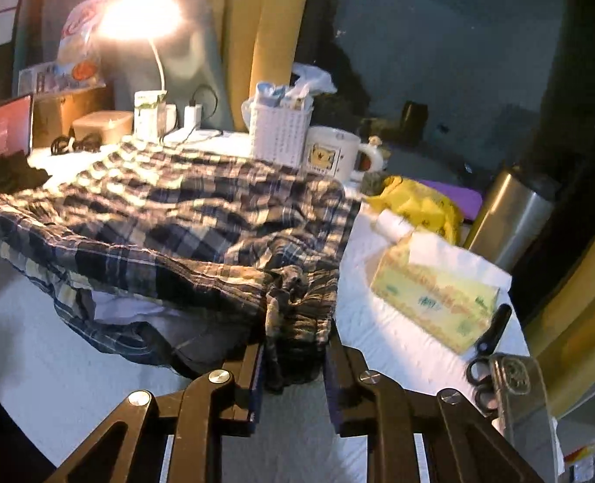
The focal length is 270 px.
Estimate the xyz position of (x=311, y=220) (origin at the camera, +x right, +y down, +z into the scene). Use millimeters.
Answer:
(15, -23, 293)

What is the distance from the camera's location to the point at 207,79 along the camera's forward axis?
1.488 feet

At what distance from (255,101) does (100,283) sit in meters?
0.40

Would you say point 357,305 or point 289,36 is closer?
point 357,305

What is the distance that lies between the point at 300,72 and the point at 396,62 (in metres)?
0.33

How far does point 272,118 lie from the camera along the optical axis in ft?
1.36

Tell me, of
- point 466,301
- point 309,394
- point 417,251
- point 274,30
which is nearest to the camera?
point 309,394

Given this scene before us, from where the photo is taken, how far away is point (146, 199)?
1.047 feet

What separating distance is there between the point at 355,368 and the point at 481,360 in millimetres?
211

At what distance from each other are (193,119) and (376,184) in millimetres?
407

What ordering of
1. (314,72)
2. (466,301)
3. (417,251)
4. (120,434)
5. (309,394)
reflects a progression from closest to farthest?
(120,434)
(309,394)
(466,301)
(417,251)
(314,72)

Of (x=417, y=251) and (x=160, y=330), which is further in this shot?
(x=417, y=251)

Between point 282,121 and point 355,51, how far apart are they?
357mm

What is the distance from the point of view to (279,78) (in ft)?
1.48

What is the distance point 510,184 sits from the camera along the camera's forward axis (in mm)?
220

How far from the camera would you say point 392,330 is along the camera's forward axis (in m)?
0.22

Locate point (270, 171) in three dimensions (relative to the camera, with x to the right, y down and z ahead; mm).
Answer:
(-39, -104, 384)

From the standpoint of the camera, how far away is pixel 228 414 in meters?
0.06

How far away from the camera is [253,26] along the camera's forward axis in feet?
1.26

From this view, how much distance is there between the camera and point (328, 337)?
0.10 metres

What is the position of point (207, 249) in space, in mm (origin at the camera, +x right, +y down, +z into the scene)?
(-84, 7, 241)

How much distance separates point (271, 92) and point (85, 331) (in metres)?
0.41
